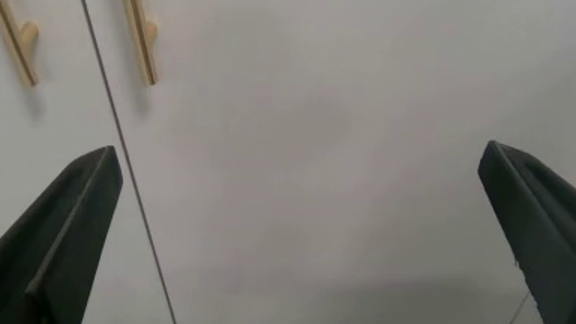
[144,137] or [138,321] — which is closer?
[144,137]

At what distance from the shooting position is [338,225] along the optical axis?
44.3cm

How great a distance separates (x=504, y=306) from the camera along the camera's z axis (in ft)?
1.783

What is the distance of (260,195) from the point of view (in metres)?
0.412

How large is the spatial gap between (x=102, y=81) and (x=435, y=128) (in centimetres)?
24.1

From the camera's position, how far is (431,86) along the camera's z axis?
342 mm

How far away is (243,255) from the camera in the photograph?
0.471 metres

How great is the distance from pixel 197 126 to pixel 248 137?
3.9 cm

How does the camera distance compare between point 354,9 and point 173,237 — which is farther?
point 173,237

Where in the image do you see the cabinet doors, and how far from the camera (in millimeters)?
(359,131), 367 millimeters

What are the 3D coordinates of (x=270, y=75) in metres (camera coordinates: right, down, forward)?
(-0.013, -0.058, 0.332)

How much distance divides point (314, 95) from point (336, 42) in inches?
1.66

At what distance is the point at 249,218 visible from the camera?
432mm

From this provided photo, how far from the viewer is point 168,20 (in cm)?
30.2

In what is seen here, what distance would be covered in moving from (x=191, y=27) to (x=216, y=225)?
19.5 cm

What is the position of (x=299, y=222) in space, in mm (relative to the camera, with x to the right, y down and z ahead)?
(9, 55, 438)

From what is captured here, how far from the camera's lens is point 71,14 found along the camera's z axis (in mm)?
297

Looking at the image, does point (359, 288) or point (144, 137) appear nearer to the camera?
point (144, 137)
